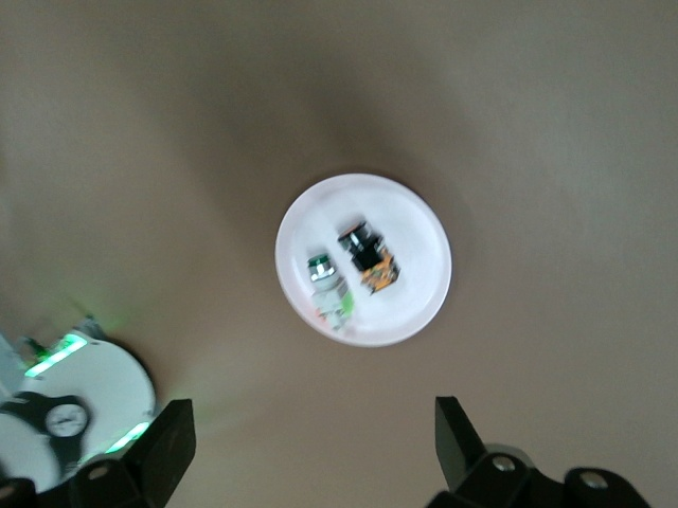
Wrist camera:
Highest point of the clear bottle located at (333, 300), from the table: 4cm
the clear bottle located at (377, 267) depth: 40cm
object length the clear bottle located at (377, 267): 7cm
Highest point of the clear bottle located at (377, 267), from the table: 3cm
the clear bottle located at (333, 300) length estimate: 8cm
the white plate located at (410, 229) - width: 18cm
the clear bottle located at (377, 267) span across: 3cm
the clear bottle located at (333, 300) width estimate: 4cm
